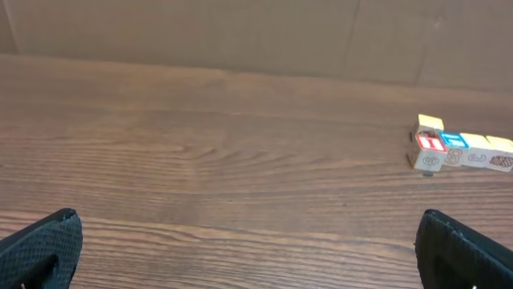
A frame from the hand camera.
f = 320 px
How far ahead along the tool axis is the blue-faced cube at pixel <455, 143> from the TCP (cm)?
26.6 cm
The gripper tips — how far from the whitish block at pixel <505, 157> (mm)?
435 mm
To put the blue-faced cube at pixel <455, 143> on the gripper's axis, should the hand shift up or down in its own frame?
down
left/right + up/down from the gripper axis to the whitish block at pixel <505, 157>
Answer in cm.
right 31.9 cm, down 14.7 cm
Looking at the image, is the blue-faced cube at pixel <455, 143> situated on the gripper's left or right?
right
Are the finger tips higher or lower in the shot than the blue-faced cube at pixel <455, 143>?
lower
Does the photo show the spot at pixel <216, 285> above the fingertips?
no
